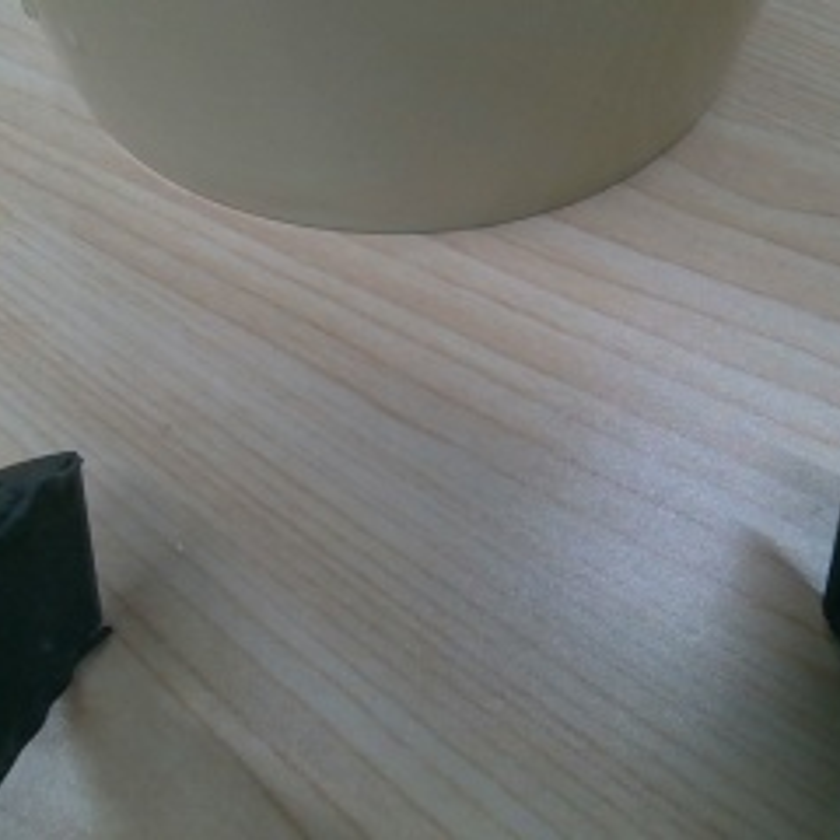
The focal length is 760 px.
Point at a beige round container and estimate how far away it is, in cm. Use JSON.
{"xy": [355, 113], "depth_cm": 10.3}
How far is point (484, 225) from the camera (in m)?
0.125
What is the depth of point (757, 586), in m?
0.098
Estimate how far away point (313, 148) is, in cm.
10.9
